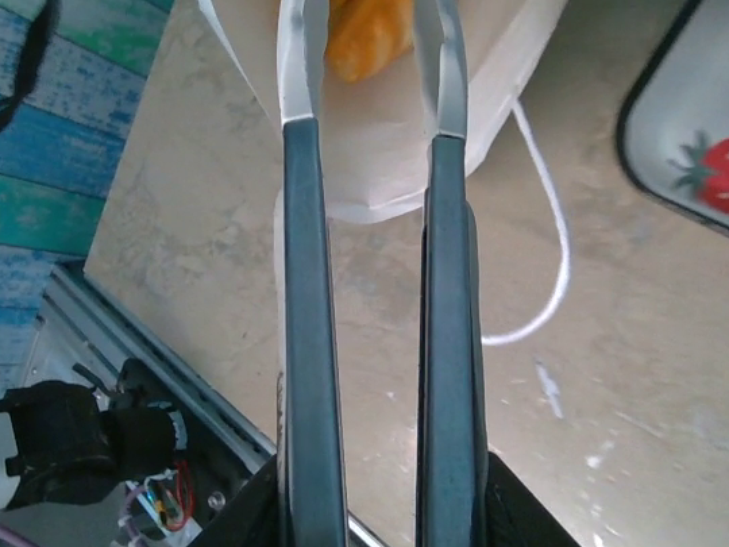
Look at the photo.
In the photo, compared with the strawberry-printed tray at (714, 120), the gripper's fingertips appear lower.
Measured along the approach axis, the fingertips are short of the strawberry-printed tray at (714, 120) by 22 cm.
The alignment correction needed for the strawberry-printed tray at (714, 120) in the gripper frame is 17 cm to the right and 3 cm up.
